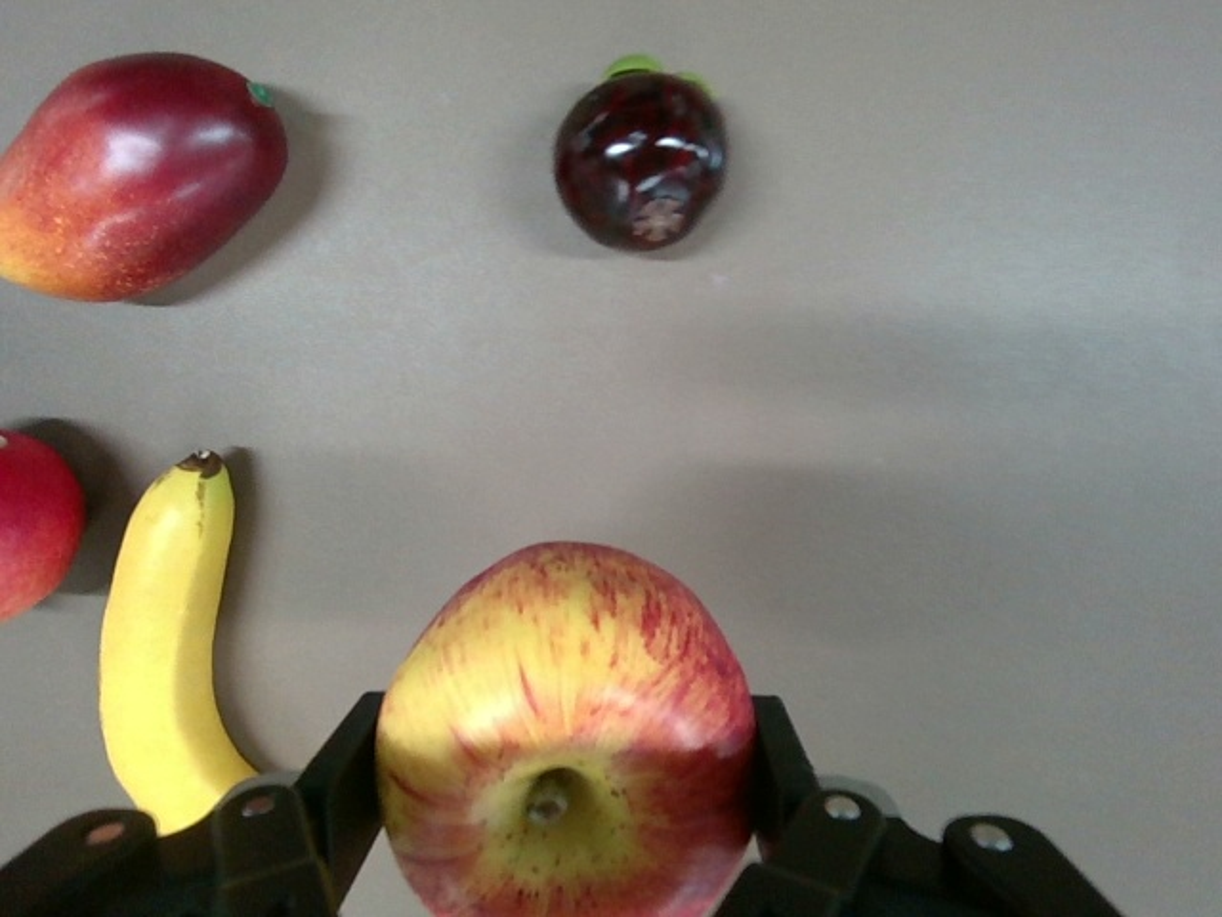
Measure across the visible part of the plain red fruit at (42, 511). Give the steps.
Physical span: about 6.2 cm
Endpoints: (42, 442), (42, 598)
Span in pixels = 598 - 442 = 156 px
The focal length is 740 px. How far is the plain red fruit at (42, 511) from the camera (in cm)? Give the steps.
Depth = focal length * physical span / span in pixels = 740 * 6.2 / 156 = 29.4 cm
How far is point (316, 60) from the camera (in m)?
0.28
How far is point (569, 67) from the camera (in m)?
0.28
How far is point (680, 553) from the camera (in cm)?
31.9
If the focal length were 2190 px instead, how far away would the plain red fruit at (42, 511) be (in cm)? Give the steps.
Depth = focal length * physical span / span in pixels = 2190 * 6.2 / 156 = 87.0 cm
